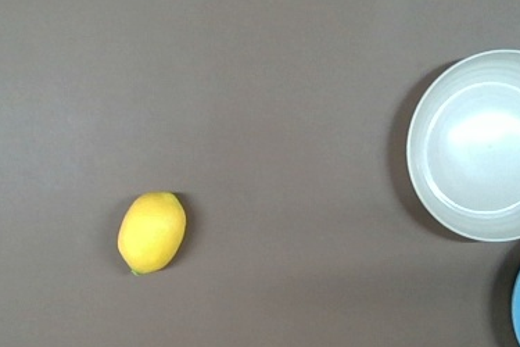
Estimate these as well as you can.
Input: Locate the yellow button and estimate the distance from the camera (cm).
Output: Not in view
Input: will need to grip the lemon, how wide is it
(Unit: cm)
Output: 6.8
